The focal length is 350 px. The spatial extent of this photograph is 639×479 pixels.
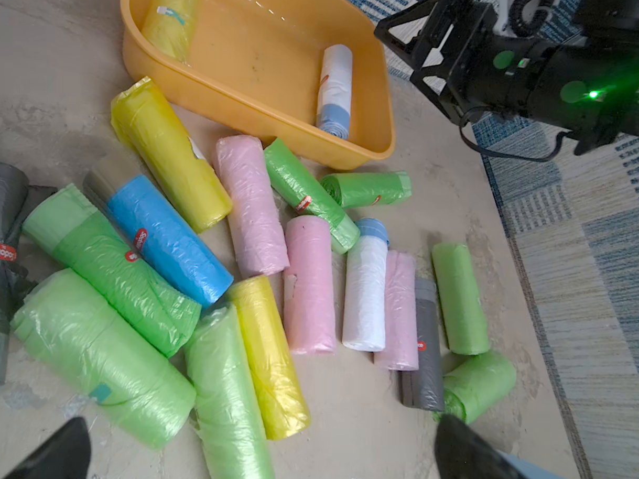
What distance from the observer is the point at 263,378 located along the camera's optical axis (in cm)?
30.1

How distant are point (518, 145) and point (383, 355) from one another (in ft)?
1.948

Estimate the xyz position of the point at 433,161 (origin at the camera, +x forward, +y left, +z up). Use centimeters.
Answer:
(66.9, -19.8, 13.2)

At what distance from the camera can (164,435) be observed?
0.234 metres

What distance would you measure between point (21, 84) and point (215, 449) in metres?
0.332

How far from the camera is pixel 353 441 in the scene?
1.265 ft

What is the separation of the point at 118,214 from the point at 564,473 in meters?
0.727

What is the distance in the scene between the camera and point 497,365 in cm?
50.7

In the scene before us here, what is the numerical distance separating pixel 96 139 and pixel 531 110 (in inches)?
15.09

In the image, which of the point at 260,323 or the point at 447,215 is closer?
the point at 260,323

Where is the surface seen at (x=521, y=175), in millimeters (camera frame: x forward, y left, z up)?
(787, -401, 123)

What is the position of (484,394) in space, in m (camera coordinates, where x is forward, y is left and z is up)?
(0.468, -0.194, -0.175)

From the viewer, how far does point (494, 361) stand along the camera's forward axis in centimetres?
50.9

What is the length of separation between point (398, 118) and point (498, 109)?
0.306 m

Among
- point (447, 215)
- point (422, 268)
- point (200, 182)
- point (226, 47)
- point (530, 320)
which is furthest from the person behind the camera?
point (530, 320)

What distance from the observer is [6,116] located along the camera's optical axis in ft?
0.837

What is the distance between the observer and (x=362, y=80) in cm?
54.2

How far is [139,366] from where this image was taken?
0.762 ft

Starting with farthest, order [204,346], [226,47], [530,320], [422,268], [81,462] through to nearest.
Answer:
[530,320] > [422,268] > [226,47] > [204,346] > [81,462]

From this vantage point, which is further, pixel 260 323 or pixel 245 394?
pixel 260 323

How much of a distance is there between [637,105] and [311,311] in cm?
28.0

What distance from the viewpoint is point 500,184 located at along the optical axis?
2.676 feet

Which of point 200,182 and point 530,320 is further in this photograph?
point 530,320
